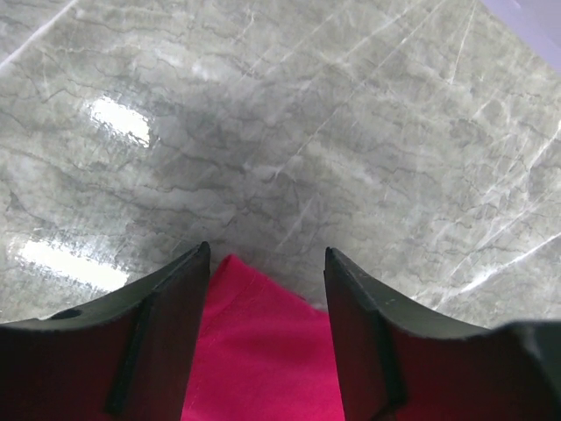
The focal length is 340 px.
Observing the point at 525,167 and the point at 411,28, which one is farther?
the point at 525,167

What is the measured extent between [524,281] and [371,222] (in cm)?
11.5

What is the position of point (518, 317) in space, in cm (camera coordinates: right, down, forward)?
(14.9, 6.5, 21.1)

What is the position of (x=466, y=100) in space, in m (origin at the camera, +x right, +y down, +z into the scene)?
(0.095, -0.057, 0.172)

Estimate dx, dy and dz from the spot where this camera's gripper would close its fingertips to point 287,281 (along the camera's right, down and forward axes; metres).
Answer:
(0.010, 0.016, 0.017)

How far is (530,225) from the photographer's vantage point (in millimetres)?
199

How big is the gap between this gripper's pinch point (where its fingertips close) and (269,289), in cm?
2.4

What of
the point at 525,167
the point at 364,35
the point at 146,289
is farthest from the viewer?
the point at 525,167

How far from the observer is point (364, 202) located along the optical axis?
0.168 m

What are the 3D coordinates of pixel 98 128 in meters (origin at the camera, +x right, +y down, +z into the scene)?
(-0.071, -0.033, 0.133)

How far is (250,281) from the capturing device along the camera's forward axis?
0.160 m

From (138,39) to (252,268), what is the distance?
0.106 meters

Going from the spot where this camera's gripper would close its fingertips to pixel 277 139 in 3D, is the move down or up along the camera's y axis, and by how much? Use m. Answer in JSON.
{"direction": "up", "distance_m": 0.050}

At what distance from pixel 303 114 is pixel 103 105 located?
8.2 cm

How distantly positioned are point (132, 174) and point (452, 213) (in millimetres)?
160

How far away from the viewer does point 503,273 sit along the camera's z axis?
20.1cm

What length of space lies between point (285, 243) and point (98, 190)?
0.272 feet

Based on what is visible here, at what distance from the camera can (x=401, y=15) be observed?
0.508ft

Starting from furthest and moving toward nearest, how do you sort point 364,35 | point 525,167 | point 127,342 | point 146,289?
1. point 525,167
2. point 364,35
3. point 146,289
4. point 127,342

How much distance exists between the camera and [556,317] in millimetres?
220

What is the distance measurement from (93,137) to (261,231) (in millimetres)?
79

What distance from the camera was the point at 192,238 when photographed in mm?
151

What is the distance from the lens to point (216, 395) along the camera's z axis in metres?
0.167

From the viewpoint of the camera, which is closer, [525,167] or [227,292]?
[227,292]

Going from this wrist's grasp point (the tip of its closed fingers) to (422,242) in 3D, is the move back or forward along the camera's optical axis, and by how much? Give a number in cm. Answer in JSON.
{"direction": "forward", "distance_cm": 3.2}

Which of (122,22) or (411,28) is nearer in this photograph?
(122,22)

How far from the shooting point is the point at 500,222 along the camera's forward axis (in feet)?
0.632
